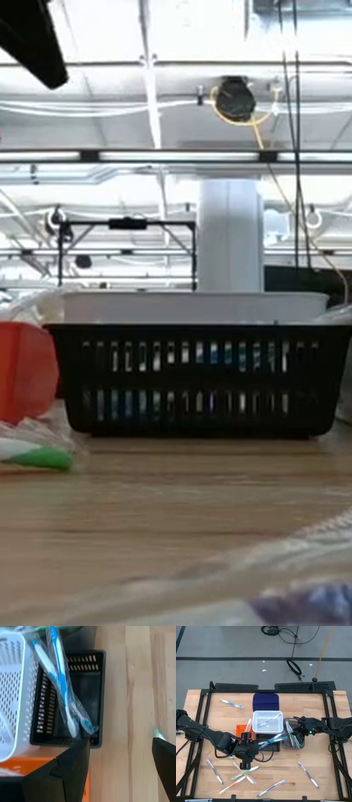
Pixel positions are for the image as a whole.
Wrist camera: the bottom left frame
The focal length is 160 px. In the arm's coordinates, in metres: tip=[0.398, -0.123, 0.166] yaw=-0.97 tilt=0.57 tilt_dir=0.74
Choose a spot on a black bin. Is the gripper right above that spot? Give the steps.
Black bin: pixel (94, 694)
Going straight down, the gripper lands at: (120, 747)
Error right in the picture ~ -0.046 m
Error up in the picture ~ 0.096 m
Picture right, in the arm's axes = (cos(yaw), sin(yaw)) = (cos(-0.97), sin(-0.97)) = (0.565, -0.825)
Picture up, in the arm's axes = (-sin(yaw), cos(yaw)) = (0.825, 0.565)
Move = error right * picture right + error up * picture up = -0.046 * (0.565, -0.825) + 0.096 * (0.825, 0.565) = (0.053, 0.092) m
Goal = tip + move = (0.398, -0.123) + (0.053, 0.092) = (0.451, -0.031) m
Length of the move = sqrt(0.053**2 + 0.092**2) = 0.106 m
Lined up (within 0.02 m)? 0.106 >= 0.02, so no
